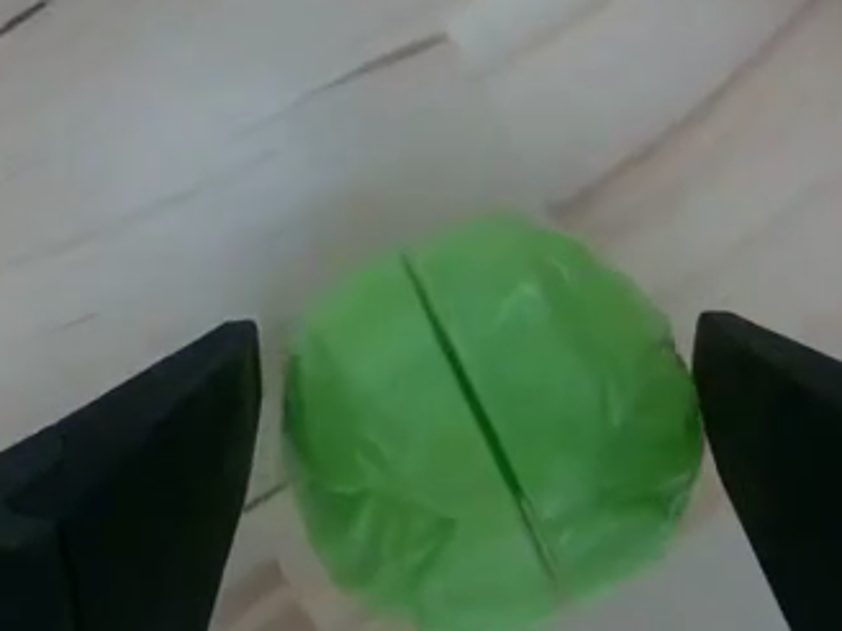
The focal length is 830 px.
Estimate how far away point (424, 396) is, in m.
0.091
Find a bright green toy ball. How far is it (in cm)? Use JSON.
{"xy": [494, 419], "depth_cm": 9.0}
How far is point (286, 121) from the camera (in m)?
0.125
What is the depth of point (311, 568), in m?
0.123
